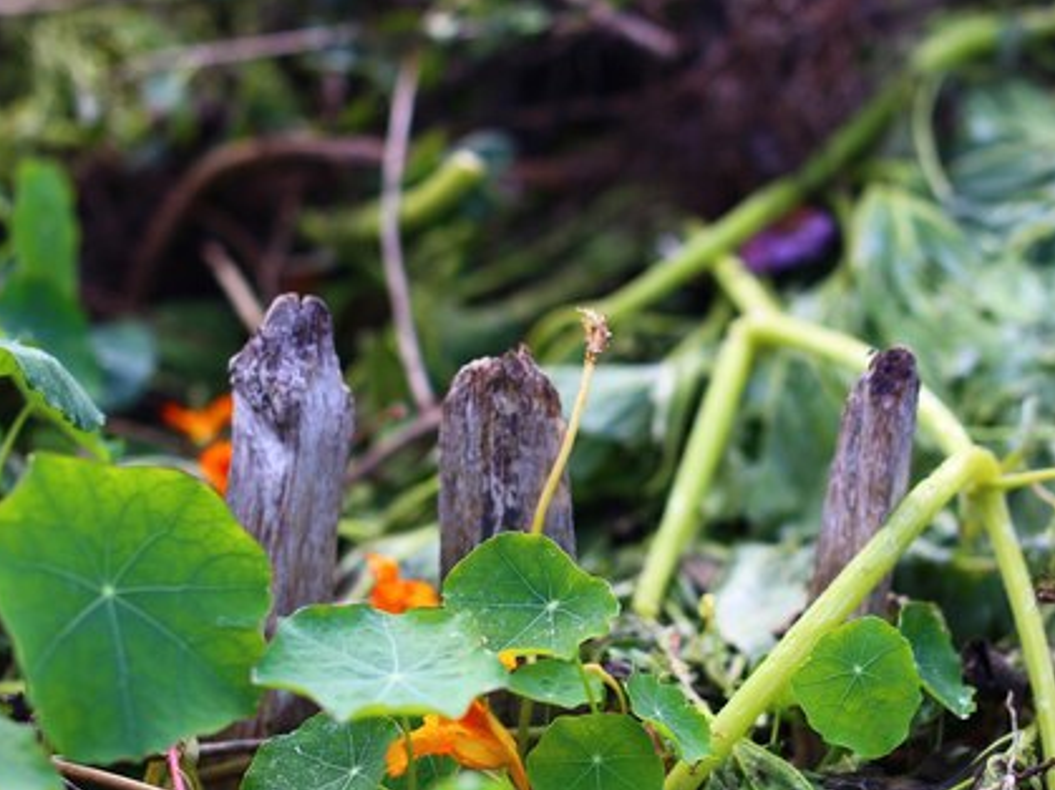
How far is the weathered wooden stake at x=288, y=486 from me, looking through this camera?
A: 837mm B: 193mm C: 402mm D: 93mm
A
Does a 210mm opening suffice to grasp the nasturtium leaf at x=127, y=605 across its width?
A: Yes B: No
A
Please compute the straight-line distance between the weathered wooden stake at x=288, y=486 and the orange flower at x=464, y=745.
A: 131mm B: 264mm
A
